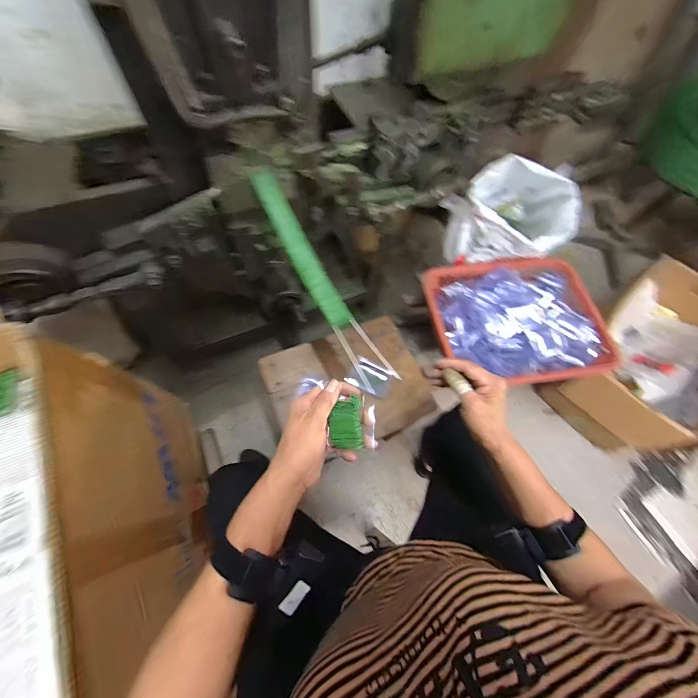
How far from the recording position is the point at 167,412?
0.657 m

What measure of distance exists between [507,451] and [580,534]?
0.121 meters

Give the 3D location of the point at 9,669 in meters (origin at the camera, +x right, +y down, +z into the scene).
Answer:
(-0.347, 0.327, 0.313)

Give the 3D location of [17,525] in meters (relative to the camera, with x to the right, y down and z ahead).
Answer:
(-0.401, 0.213, 0.371)

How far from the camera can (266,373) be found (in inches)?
25.64

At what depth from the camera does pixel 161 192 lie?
0.542 meters

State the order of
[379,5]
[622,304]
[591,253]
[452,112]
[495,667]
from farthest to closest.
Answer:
[591,253], [622,304], [379,5], [452,112], [495,667]

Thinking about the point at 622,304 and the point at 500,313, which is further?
the point at 622,304

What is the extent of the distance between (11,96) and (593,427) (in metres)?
1.895

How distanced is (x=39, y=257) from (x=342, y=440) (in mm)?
666

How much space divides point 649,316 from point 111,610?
1884mm

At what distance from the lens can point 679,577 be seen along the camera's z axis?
3.352 feet

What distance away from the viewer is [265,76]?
1.375ft

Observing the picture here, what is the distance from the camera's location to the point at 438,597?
0.263 metres

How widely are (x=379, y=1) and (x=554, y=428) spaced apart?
1.548 meters

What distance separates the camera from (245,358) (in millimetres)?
1062

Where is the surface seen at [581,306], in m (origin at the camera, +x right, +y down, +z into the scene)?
(0.693, -0.126, 0.914)

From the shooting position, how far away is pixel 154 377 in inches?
40.94

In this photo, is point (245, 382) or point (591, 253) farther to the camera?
point (591, 253)

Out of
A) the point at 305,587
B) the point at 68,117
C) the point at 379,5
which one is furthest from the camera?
the point at 379,5

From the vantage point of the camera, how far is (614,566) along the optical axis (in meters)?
0.345

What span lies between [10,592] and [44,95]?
1090 mm

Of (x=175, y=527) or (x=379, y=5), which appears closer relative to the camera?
(x=175, y=527)
